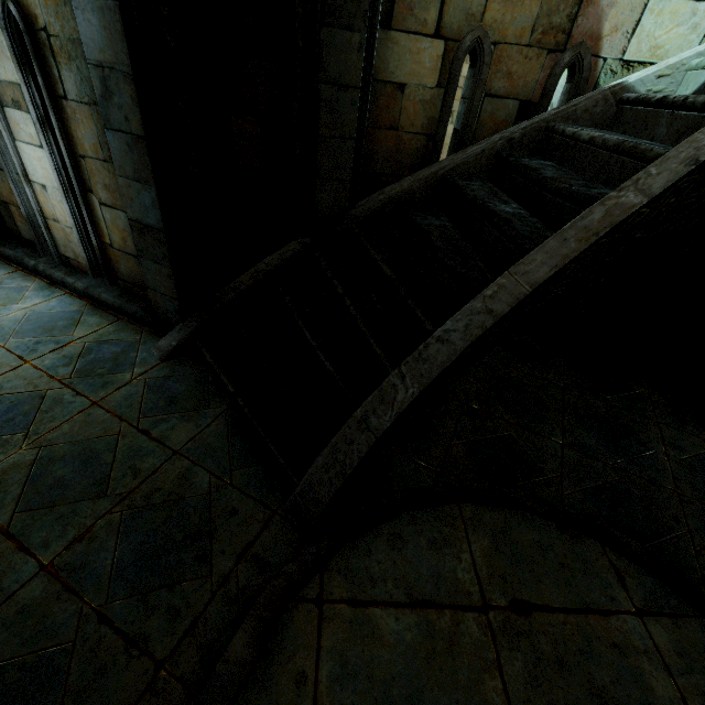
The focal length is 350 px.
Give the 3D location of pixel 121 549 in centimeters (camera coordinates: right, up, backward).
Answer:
(-143, -122, -218)

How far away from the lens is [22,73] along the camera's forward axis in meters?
3.13

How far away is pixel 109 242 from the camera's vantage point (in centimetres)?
389

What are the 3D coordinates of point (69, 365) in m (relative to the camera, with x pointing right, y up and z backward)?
(-2.68, -0.12, -3.34)

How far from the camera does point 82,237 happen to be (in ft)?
13.2

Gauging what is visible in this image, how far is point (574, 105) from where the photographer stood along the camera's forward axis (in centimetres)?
313

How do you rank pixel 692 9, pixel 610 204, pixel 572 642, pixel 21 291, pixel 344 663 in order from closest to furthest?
pixel 610 204 < pixel 344 663 < pixel 572 642 < pixel 692 9 < pixel 21 291

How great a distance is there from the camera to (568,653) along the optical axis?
204 cm

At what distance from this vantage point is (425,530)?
2506mm

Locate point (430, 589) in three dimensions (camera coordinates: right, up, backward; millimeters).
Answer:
(487, -1488, -2209)

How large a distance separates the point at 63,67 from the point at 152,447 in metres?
3.23

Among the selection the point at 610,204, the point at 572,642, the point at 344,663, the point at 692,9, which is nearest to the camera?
the point at 610,204

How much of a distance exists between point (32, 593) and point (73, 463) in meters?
0.86

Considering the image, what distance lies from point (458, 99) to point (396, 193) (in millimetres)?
13272

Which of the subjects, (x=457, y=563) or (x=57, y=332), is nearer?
(x=457, y=563)

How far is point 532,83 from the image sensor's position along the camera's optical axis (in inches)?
135

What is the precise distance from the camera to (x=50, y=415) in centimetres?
287

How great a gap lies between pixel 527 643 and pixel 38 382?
4202 mm

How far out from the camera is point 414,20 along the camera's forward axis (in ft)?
10.2

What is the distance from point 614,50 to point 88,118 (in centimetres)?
473

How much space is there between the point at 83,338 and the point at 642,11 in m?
5.99

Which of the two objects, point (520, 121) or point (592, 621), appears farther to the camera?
point (520, 121)
